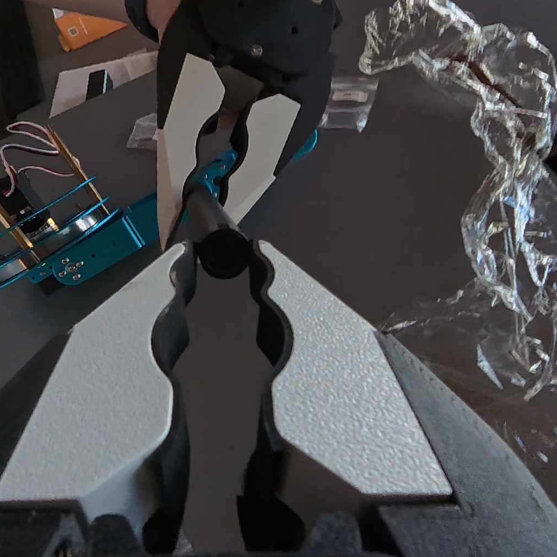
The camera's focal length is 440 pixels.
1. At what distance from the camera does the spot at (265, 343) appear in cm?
10.9
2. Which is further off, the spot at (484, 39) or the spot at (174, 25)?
spot at (484, 39)
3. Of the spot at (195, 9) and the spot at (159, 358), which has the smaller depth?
spot at (159, 358)
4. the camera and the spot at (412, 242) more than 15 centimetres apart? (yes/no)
Yes
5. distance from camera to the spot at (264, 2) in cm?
22.7
